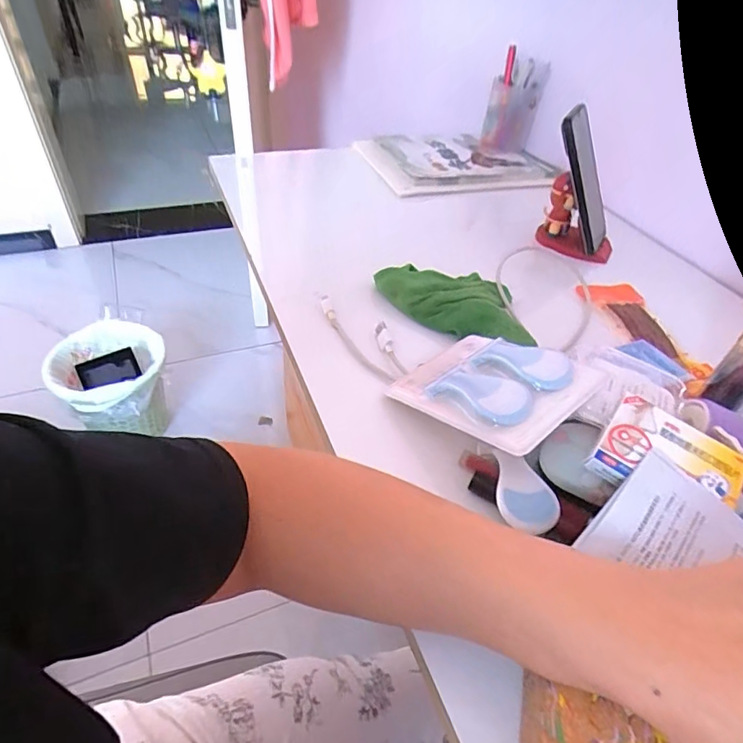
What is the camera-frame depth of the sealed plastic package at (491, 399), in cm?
36.8
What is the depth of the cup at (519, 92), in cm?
81.0
